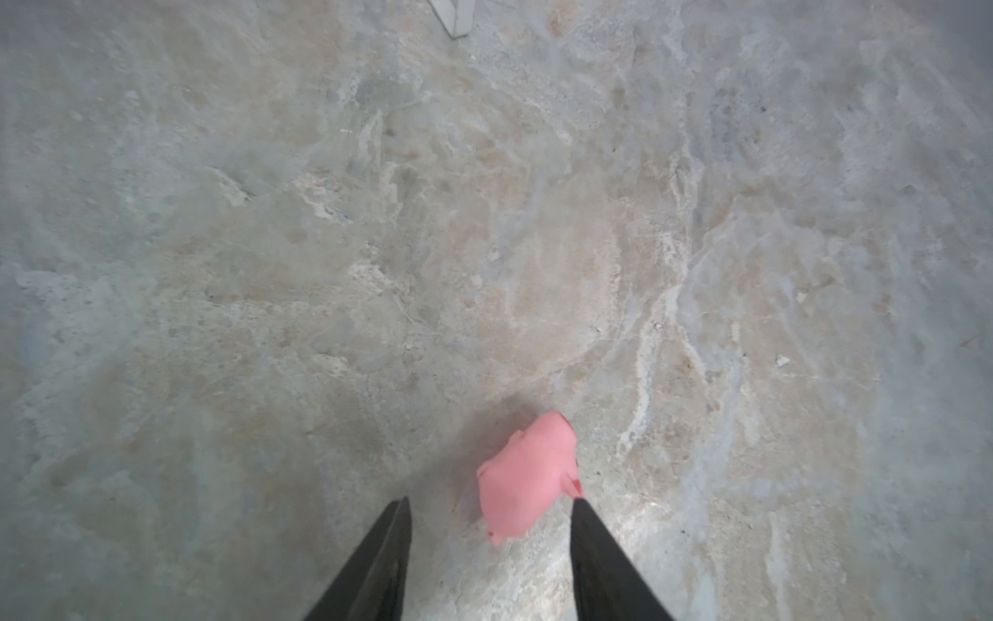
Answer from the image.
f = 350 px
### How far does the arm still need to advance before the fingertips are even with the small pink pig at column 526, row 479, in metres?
0.027

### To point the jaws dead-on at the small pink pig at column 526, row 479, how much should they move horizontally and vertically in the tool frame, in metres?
right by 0.014; down by 0.021

